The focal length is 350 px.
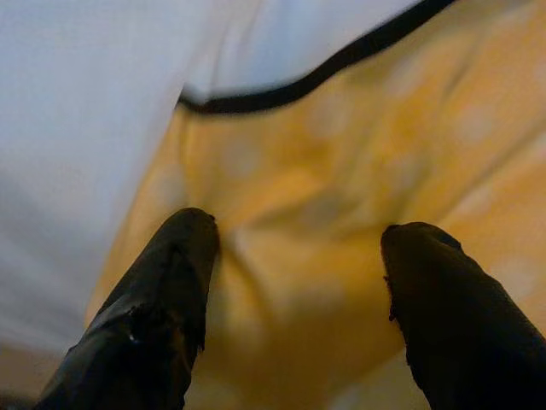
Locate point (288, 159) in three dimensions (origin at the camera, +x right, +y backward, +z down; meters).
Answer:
(0.005, -0.098, -0.013)

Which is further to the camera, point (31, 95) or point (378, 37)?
point (31, 95)

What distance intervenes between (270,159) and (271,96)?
17 mm

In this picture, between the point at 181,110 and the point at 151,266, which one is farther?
the point at 181,110

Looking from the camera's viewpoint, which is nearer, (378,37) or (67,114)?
(378,37)

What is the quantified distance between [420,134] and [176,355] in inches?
3.08

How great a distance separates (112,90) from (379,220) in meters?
0.090

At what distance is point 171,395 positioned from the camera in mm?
63

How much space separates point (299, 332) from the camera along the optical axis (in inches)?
3.93

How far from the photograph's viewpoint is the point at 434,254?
0.079 meters

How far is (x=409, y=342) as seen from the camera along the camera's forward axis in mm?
81

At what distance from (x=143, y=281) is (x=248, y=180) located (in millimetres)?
45

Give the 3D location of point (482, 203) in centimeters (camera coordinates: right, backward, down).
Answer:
(5.7, -9.5, 0.0)

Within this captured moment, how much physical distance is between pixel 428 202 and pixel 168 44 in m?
0.090

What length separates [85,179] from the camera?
11.1 centimetres

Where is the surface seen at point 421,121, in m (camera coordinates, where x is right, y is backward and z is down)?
(0.039, -0.091, -0.022)

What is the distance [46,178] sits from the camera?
0.111 metres

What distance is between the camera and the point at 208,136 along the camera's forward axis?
0.337ft

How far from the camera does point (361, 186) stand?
0.319ft

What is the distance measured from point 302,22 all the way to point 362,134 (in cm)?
3.4

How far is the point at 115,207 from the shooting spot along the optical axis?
110mm
